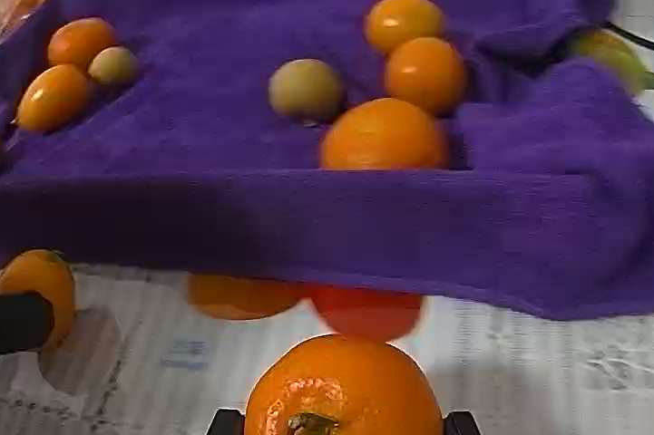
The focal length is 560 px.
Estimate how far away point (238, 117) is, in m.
0.238
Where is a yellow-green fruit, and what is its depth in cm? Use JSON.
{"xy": [305, 90], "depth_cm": 21.2}
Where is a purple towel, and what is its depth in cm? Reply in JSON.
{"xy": [571, 208], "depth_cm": 14.2}
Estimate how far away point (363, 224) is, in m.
0.164
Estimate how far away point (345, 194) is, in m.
0.160
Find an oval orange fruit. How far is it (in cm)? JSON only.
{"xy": [345, 429], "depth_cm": 9.7}
